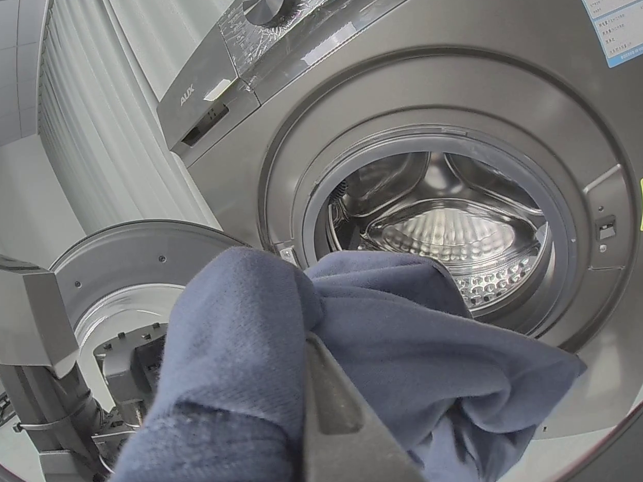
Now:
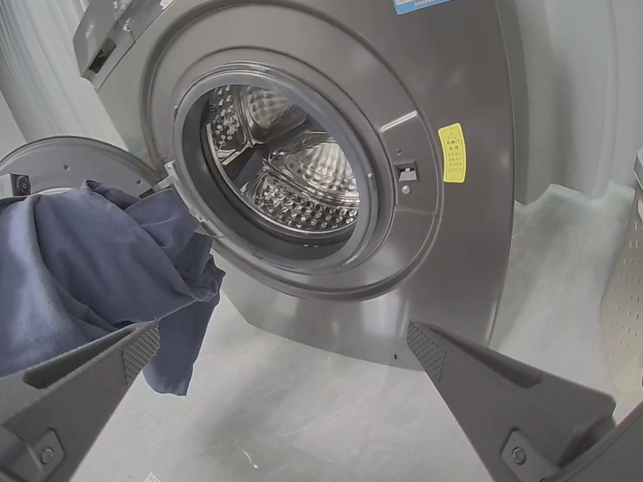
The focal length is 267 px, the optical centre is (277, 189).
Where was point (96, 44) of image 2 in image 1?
[196, 111]
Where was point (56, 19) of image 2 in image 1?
[110, 98]
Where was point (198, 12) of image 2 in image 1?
[370, 63]
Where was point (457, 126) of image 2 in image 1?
out of view
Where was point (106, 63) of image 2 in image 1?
[209, 132]
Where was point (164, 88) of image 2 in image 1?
[297, 160]
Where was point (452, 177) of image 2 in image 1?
out of view
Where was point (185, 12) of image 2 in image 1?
[350, 65]
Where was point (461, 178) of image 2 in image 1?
out of view
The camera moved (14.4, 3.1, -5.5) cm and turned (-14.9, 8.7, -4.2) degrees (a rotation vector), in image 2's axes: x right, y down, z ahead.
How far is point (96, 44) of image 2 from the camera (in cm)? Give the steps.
Match in image 1: (196, 111)
Lens distortion: too large to triangulate
Estimated depth ≈ 34.2 cm
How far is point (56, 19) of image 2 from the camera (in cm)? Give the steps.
Match in image 1: (110, 98)
Lens distortion: too large to triangulate
Estimated depth ≈ 113.4 cm
